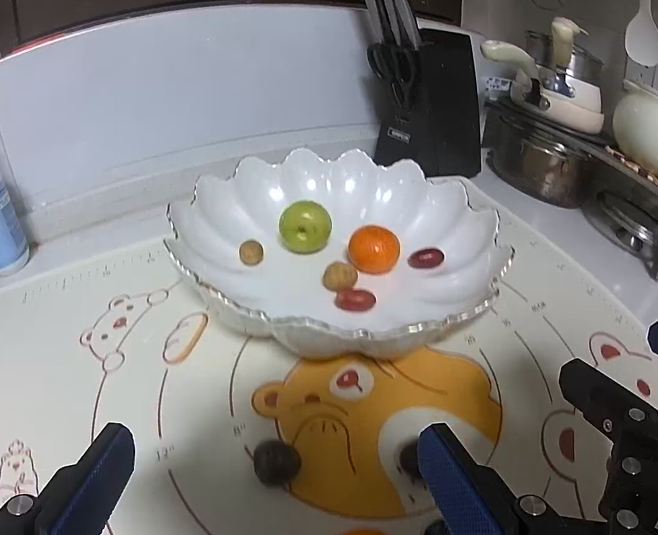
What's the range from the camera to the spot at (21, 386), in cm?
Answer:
21.7 cm
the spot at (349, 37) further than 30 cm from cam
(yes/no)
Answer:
Yes
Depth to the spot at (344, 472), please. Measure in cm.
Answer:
19.8 cm
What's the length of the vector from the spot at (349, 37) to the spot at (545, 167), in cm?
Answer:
35.3 cm
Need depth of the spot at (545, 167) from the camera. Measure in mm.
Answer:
527 mm
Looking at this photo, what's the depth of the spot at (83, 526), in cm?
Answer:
5.8 cm
